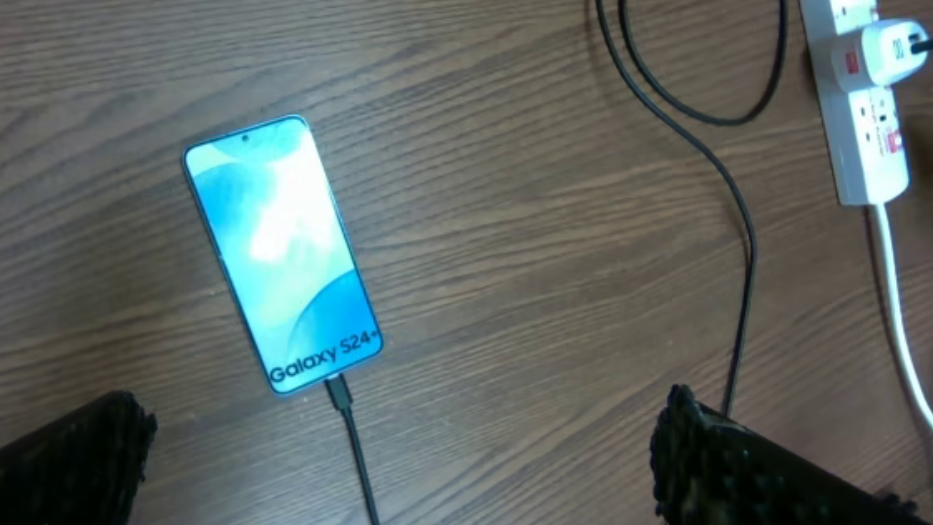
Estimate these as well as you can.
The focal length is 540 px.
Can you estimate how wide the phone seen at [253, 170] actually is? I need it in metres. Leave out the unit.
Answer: 0.074
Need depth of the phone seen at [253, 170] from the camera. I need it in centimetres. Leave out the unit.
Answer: 31.6
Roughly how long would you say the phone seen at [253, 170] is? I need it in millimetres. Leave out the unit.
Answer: 156
